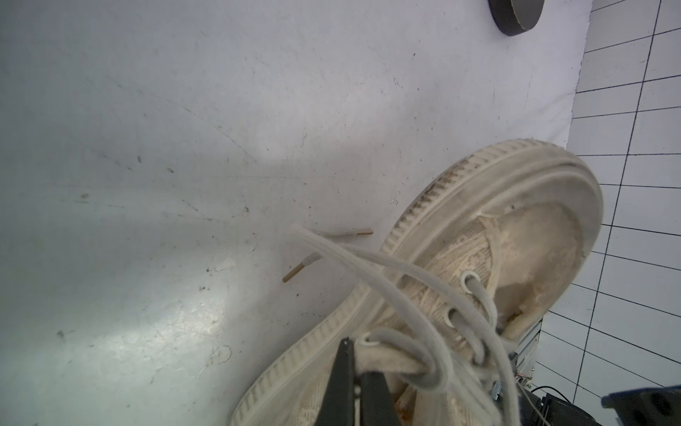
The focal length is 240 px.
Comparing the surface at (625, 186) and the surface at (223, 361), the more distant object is the surface at (625, 186).
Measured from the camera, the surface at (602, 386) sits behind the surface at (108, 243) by 44.5 cm.
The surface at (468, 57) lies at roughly 23.2 cm from the camera.
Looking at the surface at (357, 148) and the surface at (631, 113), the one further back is the surface at (631, 113).
